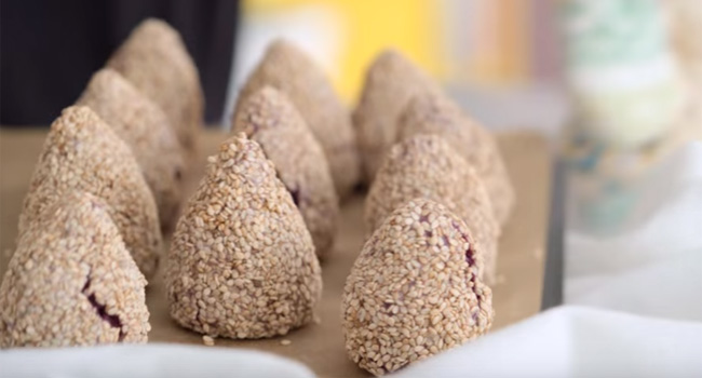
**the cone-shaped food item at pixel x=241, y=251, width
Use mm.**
45 millimetres

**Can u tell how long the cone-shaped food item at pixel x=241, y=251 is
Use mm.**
64 millimetres

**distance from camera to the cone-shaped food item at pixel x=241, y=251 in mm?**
589 millimetres

